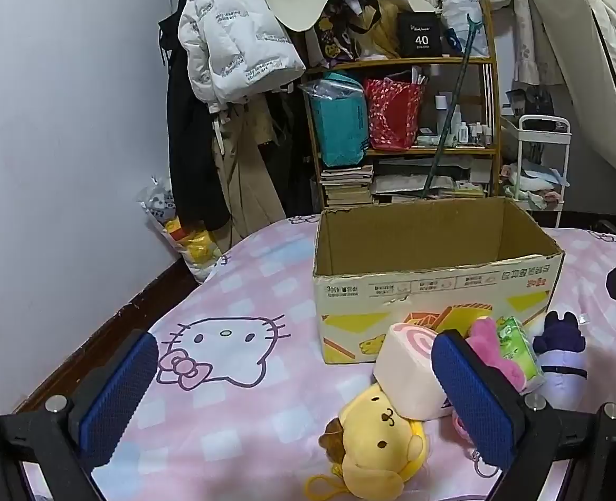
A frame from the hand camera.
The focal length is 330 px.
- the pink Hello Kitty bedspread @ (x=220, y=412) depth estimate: 28.8 cm.
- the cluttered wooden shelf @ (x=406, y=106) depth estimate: 99.4 cm.
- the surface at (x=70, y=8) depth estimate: 65.6 cm.
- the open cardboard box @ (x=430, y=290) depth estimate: 26.3 cm.
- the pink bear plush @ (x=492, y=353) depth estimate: 23.4 cm.
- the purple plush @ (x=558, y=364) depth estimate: 21.6 cm.
